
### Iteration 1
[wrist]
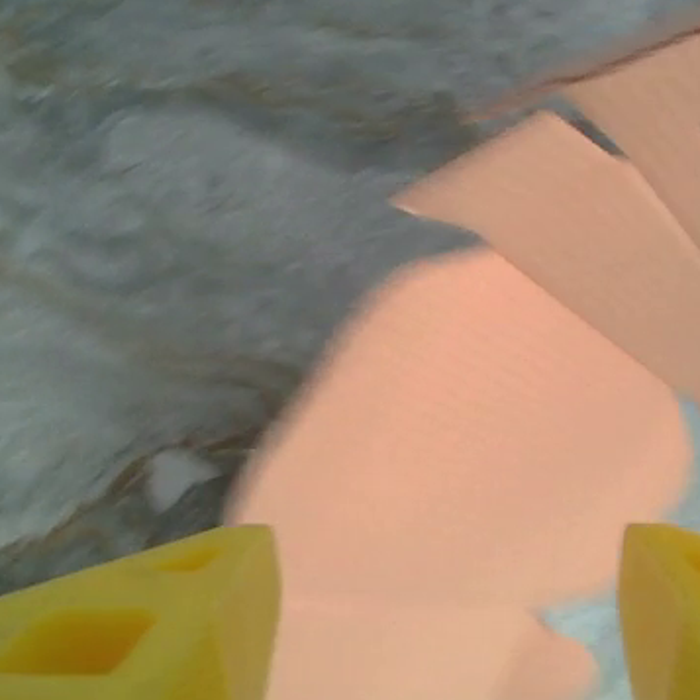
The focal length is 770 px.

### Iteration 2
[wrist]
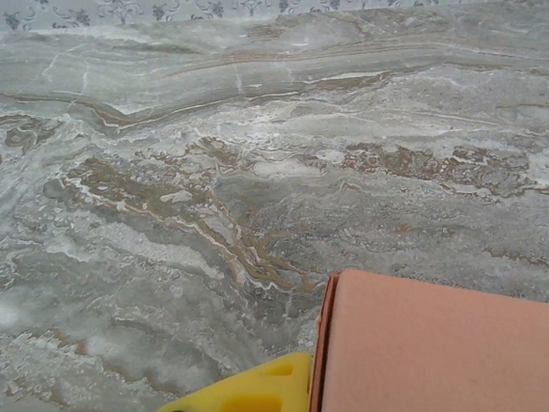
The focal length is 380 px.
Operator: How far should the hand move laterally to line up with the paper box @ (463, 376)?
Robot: right: 23 mm
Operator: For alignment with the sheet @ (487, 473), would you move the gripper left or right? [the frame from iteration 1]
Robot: right
